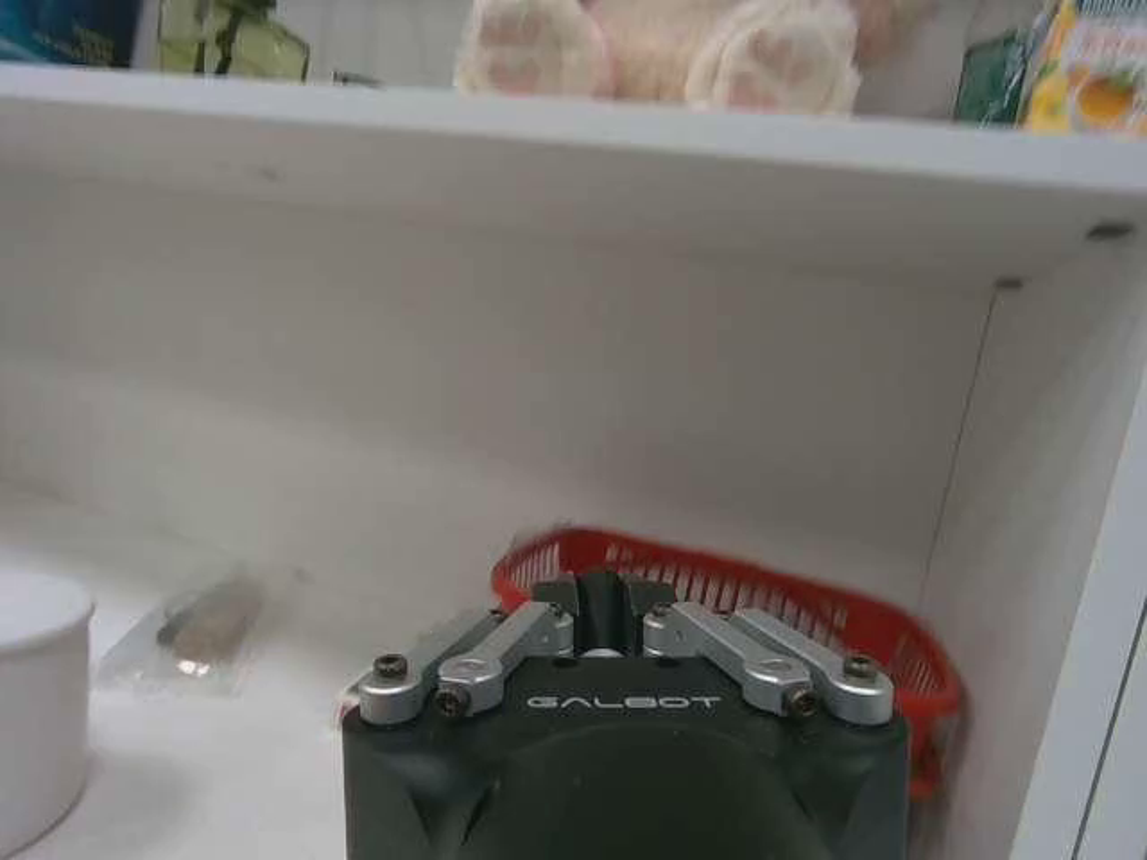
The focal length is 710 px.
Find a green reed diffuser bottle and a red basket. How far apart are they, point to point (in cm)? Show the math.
Green reed diffuser bottle: pixel (208, 36), depth ≈ 45.7 cm
Red basket: pixel (843, 619), depth ≈ 48.1 cm
Offset across the image ≈ 57.6 cm
Depth offset = 48.1 − 45.7 = 2.4 cm
Distance = √(offset across the image² + depth offset²) = √(57.6² + 2.4²) = 57.6 cm
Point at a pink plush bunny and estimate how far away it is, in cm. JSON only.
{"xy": [750, 54], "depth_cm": 28.9}
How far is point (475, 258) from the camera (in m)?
0.565
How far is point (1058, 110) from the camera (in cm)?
26.6
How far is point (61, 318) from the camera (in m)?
0.713
